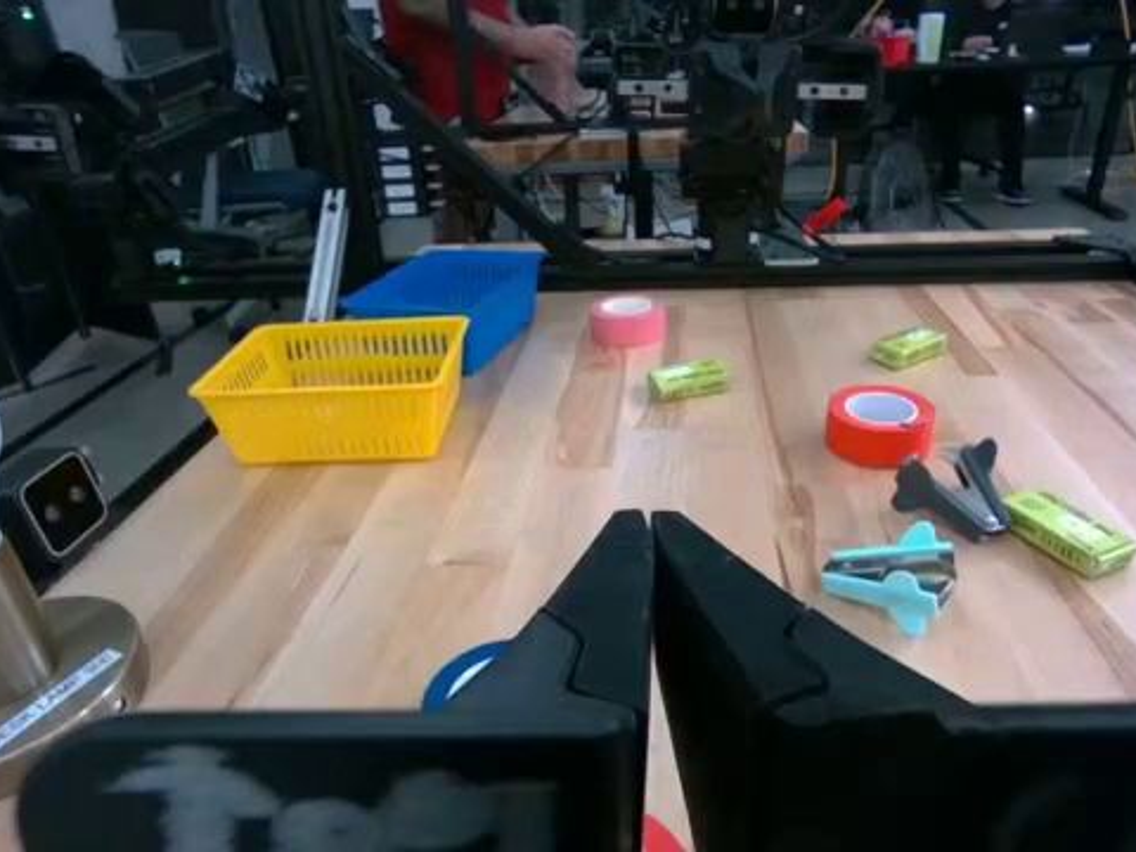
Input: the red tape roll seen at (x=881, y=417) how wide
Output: 2.3 in
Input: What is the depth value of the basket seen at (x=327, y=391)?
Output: 17.8 in
